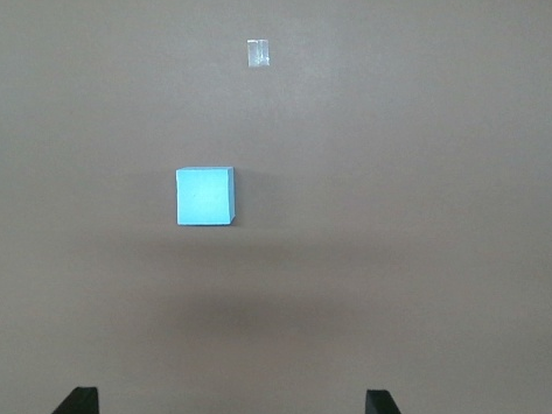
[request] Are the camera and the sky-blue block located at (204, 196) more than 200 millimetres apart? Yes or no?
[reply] yes
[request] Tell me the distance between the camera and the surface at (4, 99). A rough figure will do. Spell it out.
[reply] five hundred forty-three millimetres
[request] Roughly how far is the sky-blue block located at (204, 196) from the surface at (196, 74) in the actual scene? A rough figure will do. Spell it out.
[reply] one hundred fifty-two millimetres
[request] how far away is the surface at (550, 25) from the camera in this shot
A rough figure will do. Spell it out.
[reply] five hundred thirty-seven millimetres
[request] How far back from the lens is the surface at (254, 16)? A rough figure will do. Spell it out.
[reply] five hundred thirty-two millimetres
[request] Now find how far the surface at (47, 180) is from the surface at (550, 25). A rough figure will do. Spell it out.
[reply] six hundred twenty-nine millimetres
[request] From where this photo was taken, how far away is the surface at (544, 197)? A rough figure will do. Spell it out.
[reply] five hundred sixty-eight millimetres
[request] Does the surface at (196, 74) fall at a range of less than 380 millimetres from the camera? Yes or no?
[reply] no
